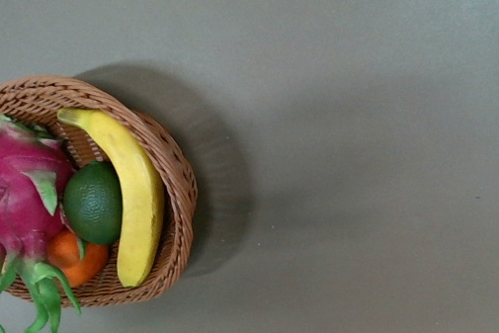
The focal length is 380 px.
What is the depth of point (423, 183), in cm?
36.0
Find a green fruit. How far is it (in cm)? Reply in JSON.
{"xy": [93, 201], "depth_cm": 37.5}
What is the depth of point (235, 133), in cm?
38.6
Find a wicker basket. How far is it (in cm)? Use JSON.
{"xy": [32, 99], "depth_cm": 35.8}
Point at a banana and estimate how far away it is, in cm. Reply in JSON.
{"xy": [139, 178], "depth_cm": 37.2}
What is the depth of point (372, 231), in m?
0.394
